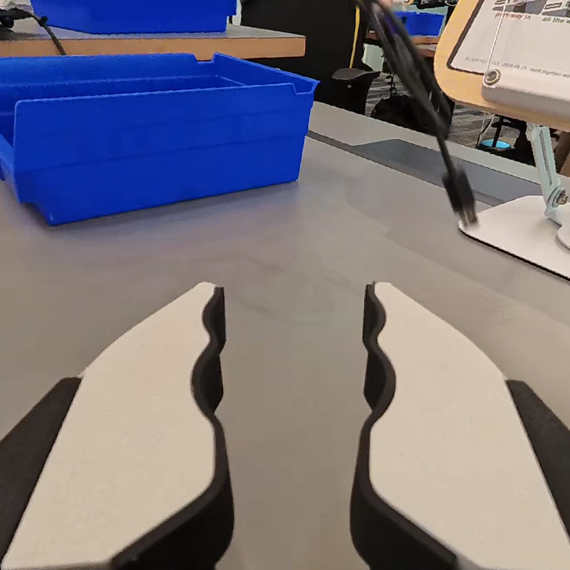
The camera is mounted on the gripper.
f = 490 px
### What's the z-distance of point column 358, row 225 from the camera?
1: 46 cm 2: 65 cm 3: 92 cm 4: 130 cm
1

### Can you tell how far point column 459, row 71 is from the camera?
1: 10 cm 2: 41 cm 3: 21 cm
2

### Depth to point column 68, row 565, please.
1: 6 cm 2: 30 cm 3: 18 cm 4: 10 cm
1

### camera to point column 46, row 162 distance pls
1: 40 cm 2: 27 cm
1

